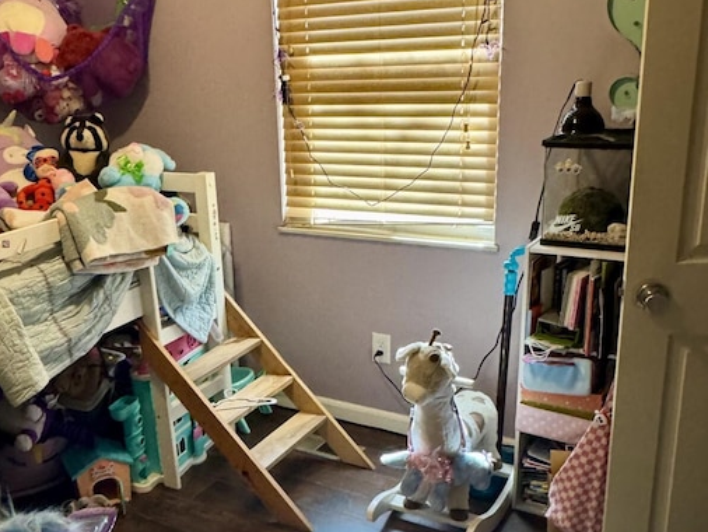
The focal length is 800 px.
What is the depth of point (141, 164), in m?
2.787
